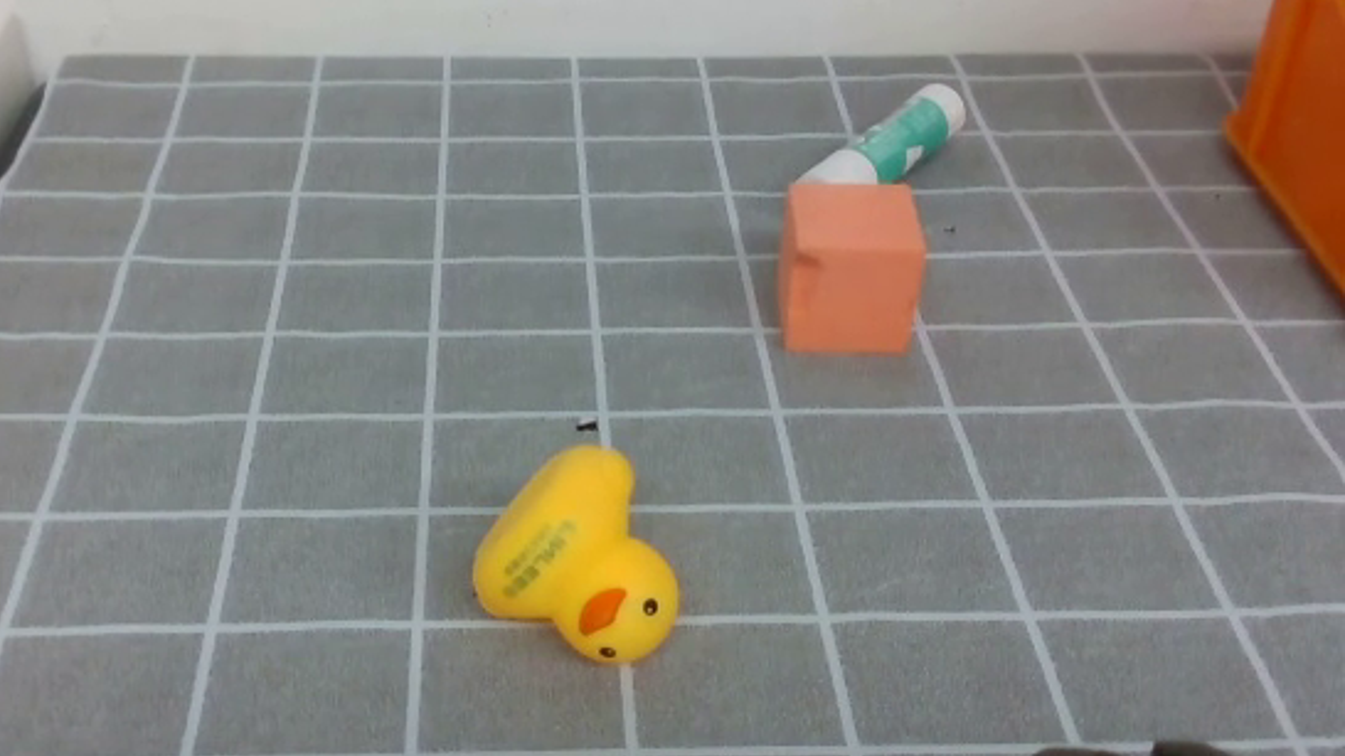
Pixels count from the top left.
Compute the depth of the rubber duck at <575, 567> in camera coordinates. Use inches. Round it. 13
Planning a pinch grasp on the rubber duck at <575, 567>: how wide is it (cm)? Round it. 4
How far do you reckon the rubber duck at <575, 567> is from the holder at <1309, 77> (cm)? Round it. 32
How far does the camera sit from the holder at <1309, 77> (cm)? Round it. 48
